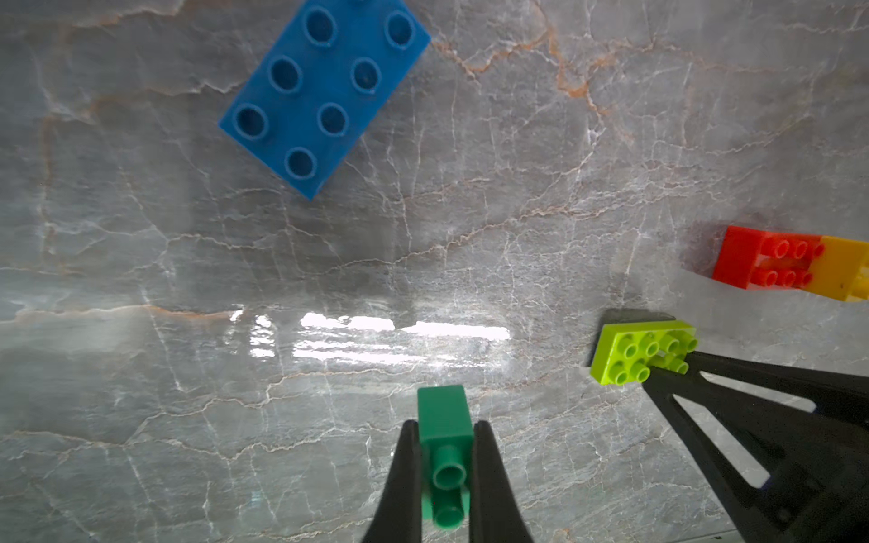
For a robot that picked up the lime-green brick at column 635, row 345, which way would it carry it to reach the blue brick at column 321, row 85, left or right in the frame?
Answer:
Left.
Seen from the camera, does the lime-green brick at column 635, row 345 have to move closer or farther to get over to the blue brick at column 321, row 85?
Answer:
Closer.
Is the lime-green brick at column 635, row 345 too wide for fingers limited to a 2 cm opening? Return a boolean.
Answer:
True
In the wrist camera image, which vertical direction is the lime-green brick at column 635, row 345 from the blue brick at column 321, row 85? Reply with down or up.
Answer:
Down.
